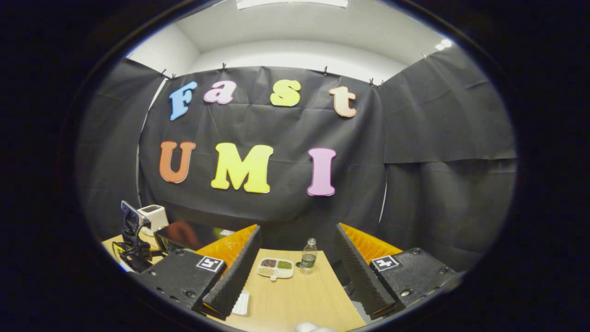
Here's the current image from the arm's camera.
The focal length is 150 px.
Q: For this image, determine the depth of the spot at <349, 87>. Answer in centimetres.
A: 86.6 centimetres
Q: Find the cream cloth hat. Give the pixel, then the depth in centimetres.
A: This photo doesn't show any cream cloth hat.
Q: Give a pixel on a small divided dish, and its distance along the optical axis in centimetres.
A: <275, 268>, 54.1 centimetres
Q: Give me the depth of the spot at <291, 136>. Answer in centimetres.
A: 82.6 centimetres
